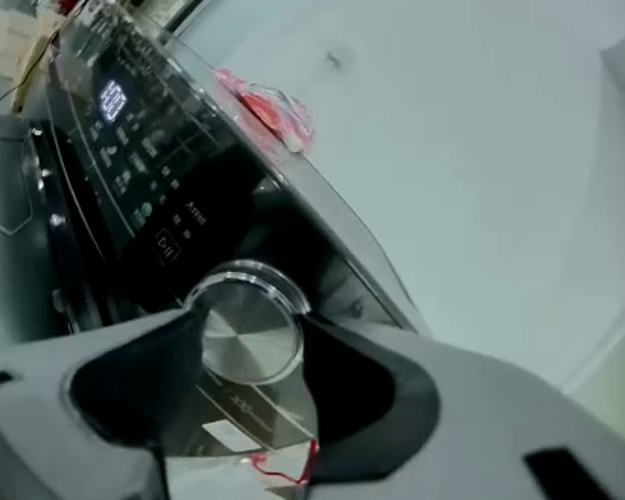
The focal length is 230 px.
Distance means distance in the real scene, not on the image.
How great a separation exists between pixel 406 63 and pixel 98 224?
1.013m

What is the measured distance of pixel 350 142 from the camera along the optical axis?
783mm

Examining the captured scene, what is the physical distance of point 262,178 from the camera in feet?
0.329

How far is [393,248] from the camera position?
846mm

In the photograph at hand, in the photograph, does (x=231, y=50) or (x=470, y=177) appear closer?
(x=470, y=177)

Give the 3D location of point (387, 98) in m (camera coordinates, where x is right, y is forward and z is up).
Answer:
(0.296, 0.725, 0.530)

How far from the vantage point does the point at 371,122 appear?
0.756m

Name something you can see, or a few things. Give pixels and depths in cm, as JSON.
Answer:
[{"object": "lit control panel", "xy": [133, 158], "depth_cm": 10.9}]

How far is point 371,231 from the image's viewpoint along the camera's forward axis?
0.836 metres

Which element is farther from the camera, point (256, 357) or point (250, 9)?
point (250, 9)

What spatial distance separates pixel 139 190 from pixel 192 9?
77.31 inches

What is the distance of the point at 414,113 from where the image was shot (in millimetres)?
724

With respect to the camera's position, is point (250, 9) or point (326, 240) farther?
point (250, 9)

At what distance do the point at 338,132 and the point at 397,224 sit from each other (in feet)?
1.287

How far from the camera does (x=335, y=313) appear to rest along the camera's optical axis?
109mm

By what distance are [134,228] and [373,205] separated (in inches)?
31.40

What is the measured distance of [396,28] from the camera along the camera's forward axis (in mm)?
643

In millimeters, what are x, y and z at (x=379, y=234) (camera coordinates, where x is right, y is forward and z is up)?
(242, 842, 50)
